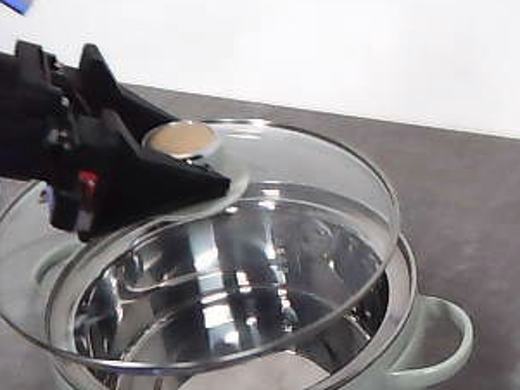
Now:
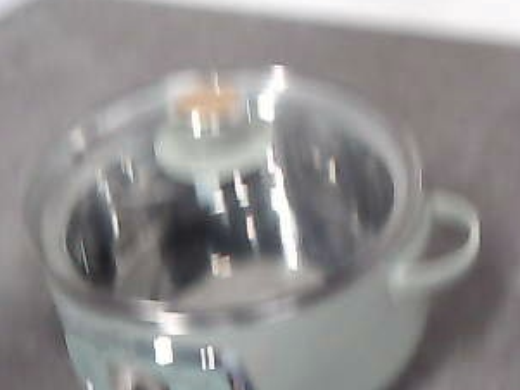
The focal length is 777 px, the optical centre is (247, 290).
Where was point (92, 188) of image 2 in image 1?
[98, 278]
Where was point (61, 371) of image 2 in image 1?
out of view
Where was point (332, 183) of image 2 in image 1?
[330, 279]
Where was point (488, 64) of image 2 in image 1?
[483, 162]
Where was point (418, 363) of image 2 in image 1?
out of view
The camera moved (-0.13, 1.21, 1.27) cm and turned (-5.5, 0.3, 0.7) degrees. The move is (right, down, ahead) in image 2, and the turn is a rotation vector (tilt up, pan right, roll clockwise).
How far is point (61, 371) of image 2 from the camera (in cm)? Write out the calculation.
In image 1: out of view, so can't triangulate
Depth by eye ~ 56.7 cm
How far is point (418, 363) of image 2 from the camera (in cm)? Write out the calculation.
In image 1: out of view, so can't triangulate
Depth by eye ~ 52.3 cm
